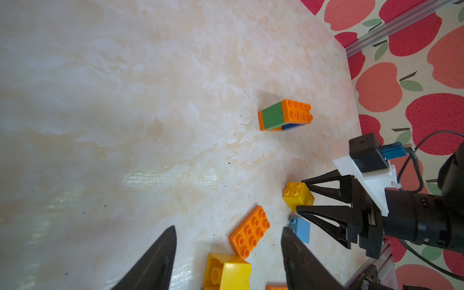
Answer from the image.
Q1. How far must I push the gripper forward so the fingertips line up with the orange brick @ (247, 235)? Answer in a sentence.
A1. Projected onto the approach axis, the distance from the fingertips to the orange brick @ (247, 235) comes to 7.3 cm.

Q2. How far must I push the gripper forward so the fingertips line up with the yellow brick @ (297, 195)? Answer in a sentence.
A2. Projected onto the approach axis, the distance from the fingertips to the yellow brick @ (297, 195) comes to 13.5 cm.

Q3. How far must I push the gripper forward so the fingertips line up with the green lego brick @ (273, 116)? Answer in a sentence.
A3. Projected onto the approach axis, the distance from the fingertips to the green lego brick @ (273, 116) comes to 18.4 cm.

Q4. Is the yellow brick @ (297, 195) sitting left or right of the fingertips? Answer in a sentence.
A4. Relative to my fingers, the yellow brick @ (297, 195) is on my right.

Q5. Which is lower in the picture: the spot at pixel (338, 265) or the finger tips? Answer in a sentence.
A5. In the picture, the spot at pixel (338, 265) appears lower than the finger tips.

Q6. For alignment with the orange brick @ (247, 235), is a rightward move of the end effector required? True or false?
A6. True.

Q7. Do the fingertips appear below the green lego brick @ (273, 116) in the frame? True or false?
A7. True.

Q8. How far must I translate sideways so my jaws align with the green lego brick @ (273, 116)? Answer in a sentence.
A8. The arm's lateral step to align the jaws with the green lego brick @ (273, 116) is 7.0 cm to the right.

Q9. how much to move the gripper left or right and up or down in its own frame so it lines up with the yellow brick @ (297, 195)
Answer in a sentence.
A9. The sideways and vertical offset from the gripper's axis to the yellow brick @ (297, 195) is 11.1 cm to the right and 10.4 cm down.

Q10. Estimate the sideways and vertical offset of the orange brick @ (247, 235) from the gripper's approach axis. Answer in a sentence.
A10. The alignment correction needed for the orange brick @ (247, 235) in the gripper's frame is 2.4 cm to the right and 10.6 cm down.

